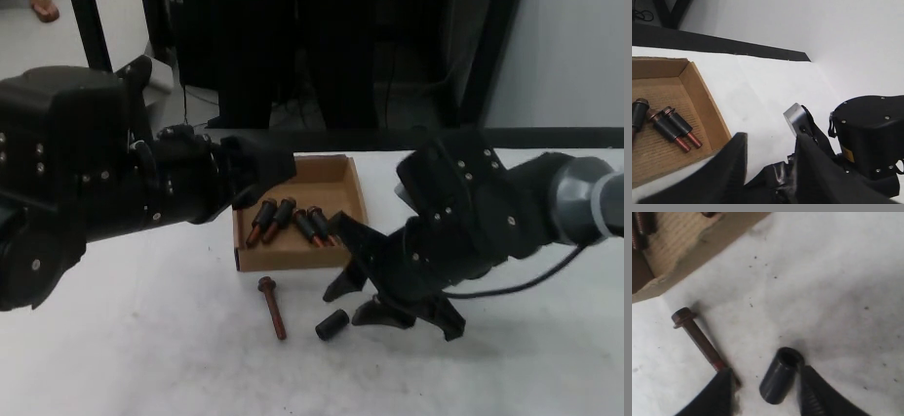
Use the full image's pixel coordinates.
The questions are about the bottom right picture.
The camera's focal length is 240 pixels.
What's the distance to the sleeve at 779,374 from the camera position? Don't use digits.
fourteen centimetres
Please tell me how long the sleeve at 779,374 is. Don't use digits.
four centimetres
